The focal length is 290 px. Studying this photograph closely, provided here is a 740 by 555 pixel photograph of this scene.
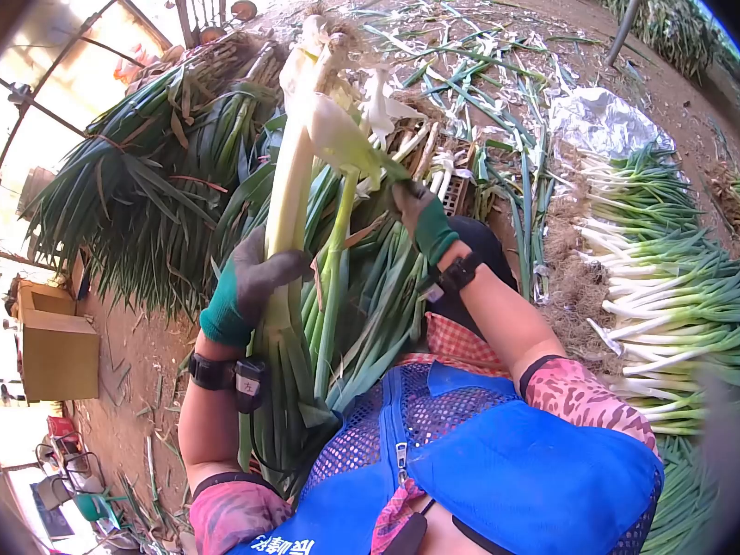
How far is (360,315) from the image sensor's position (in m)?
0.535

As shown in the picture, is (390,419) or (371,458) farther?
(390,419)

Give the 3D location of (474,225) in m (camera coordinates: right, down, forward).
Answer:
(0.203, -0.101, 0.519)

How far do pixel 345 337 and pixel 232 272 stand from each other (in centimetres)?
27.6

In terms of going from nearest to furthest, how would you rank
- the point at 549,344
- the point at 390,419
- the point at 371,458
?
the point at 371,458
the point at 390,419
the point at 549,344

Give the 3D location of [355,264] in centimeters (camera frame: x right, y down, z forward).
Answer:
(-3.1, -2.8, 60.5)

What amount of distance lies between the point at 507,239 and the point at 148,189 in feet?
3.548

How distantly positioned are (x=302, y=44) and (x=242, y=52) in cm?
80.2

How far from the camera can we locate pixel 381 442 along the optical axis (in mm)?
232

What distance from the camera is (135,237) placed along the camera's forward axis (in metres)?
0.597

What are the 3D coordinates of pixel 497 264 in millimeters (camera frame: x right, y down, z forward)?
(253, -27, 525)

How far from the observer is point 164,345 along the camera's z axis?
111.3 cm

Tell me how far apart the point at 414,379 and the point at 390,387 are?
34mm

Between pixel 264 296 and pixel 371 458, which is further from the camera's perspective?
pixel 264 296

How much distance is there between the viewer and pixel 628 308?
19.99 inches

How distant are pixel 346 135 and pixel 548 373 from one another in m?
0.331

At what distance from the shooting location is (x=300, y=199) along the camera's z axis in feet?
0.922

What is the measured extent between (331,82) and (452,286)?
1.014 ft

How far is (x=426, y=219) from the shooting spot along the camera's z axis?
0.399 m

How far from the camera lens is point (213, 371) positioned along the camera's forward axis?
10.16 inches

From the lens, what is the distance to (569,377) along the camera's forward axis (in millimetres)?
230

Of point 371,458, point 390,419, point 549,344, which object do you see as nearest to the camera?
point 371,458
